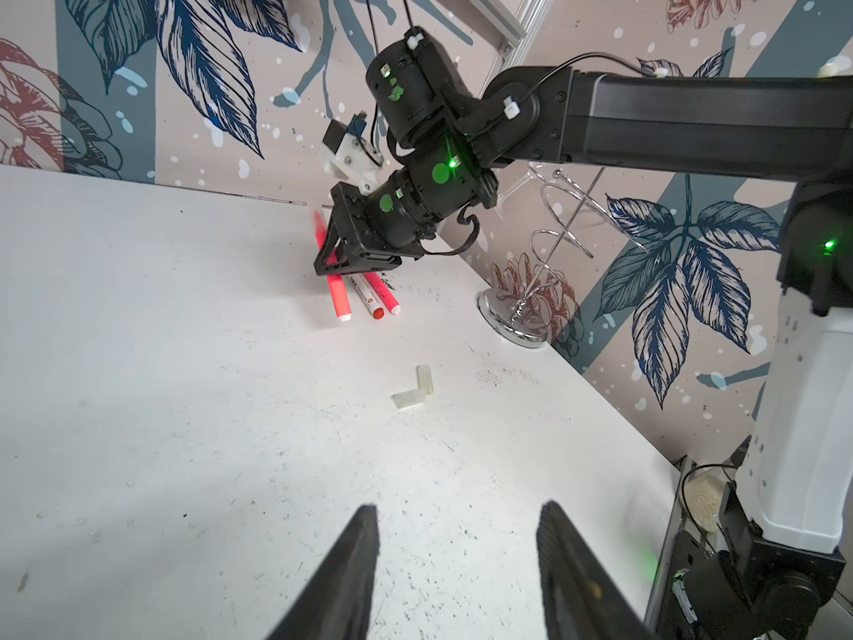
In this image, the slim pink-red plastic marker at [336, 283] sits on the gripper's left.
The axial distance from the jaws to the slim pink-red plastic marker at [336, 283] is 322 mm.
